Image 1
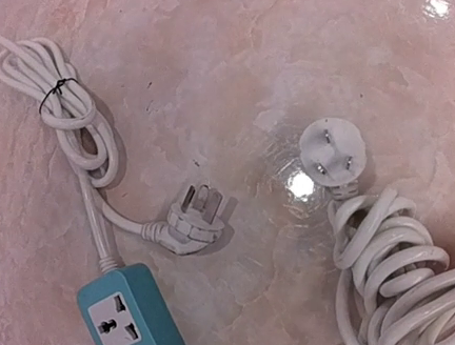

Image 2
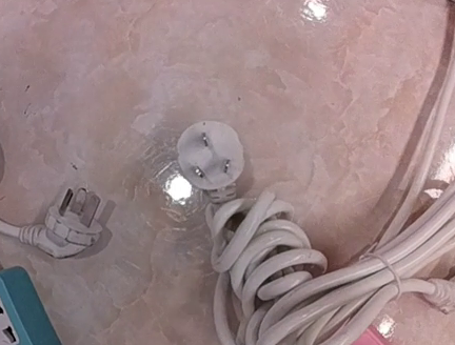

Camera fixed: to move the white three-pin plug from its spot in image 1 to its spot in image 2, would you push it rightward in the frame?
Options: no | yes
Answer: no
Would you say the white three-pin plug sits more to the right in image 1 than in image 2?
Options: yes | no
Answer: yes
